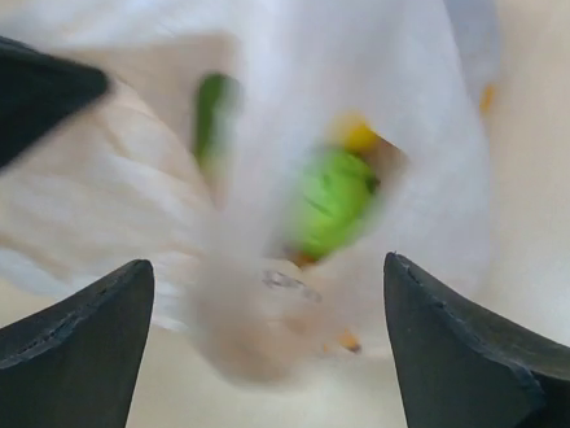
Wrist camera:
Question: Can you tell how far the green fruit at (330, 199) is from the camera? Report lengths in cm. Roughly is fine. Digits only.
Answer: 30

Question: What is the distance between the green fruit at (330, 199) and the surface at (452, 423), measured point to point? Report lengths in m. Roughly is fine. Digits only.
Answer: 0.22

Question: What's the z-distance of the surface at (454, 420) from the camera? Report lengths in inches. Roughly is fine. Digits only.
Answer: 3

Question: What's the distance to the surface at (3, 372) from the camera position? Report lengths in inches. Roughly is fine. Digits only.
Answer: 3

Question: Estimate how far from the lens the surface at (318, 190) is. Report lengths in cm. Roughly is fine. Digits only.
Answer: 30

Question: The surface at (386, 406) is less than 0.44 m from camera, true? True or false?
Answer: True.

